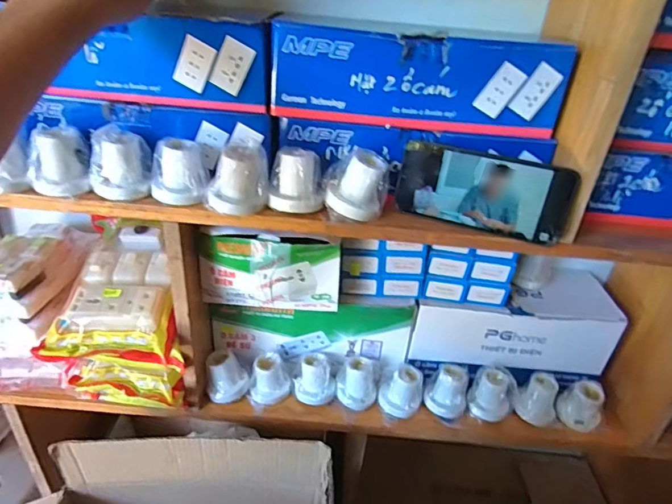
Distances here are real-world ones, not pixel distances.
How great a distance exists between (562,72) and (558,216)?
139 millimetres

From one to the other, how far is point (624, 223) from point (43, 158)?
61.3 cm

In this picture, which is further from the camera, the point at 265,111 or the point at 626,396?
the point at 626,396

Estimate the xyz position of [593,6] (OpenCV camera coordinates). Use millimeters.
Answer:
(244, -233, 423)

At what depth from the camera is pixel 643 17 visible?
0.354 meters

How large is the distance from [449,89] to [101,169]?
0.354 m

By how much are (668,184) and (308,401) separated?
502mm

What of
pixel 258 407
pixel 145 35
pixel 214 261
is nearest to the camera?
pixel 145 35

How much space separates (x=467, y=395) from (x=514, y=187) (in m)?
0.331

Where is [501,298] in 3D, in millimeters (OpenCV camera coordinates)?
(220, 62, 594)

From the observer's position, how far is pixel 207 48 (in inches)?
16.62

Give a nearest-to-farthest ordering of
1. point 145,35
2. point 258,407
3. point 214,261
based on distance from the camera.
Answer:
point 145,35 < point 214,261 < point 258,407

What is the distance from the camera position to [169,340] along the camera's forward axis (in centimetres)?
52.7

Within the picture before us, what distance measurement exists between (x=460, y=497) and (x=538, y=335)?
0.450m

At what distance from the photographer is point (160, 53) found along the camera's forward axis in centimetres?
42.6

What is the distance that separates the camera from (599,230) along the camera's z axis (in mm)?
501

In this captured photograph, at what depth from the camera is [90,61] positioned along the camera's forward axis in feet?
1.409

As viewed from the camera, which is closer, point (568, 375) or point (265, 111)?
point (265, 111)

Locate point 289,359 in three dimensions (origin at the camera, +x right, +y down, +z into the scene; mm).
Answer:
(-66, 152, 634)

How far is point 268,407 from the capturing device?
24.15 inches

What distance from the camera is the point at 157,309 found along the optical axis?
0.526 m

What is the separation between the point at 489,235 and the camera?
0.459m

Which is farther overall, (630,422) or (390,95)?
(630,422)
